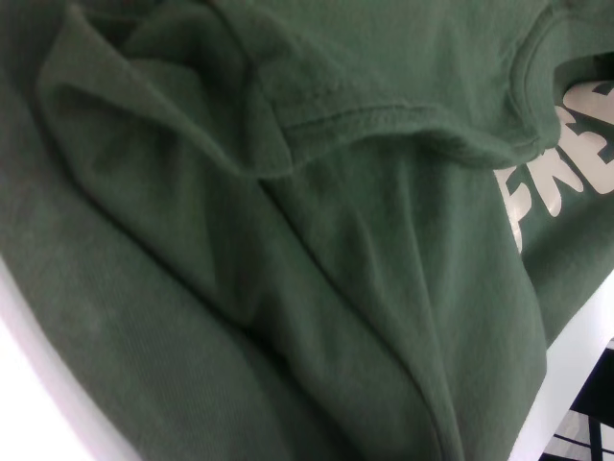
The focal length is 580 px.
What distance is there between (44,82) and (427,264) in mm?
127

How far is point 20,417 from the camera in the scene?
0.357 feet

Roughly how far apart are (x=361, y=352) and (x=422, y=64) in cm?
10.3

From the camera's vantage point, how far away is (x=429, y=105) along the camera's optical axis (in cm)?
13.1

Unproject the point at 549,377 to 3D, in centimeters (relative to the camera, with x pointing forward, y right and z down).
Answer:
(31.3, 13.2, 7.7)

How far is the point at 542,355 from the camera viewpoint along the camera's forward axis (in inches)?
9.50

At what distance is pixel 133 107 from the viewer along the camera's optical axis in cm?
9.8

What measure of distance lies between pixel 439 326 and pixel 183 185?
104 mm

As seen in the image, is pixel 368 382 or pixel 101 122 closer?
pixel 101 122

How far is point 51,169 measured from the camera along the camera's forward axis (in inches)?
4.29

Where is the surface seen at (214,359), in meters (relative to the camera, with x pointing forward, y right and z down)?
(0.135, -0.020, 0.029)

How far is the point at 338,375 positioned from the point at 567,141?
22.7cm

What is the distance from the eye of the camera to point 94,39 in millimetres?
96

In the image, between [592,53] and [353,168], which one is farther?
[592,53]

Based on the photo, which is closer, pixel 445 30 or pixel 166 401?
pixel 166 401

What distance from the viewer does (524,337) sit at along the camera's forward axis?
0.750 feet

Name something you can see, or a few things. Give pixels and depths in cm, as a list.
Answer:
- letters [566,145]: 31.4 cm

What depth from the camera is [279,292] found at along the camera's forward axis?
143 millimetres
